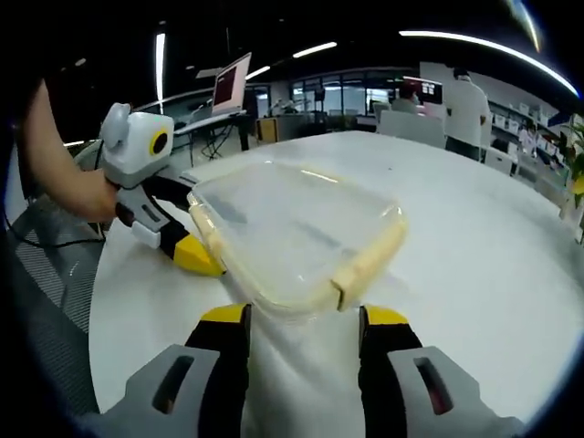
What margin of depth does the surface at (304,133) have over the surface at (426,145)?
4183mm.
How far do you reckon the surface at (439,245) is from the surface at (304,133)?
5319mm.
How far off is the surface at (359,131) from the surface at (320,385)?
1152mm.
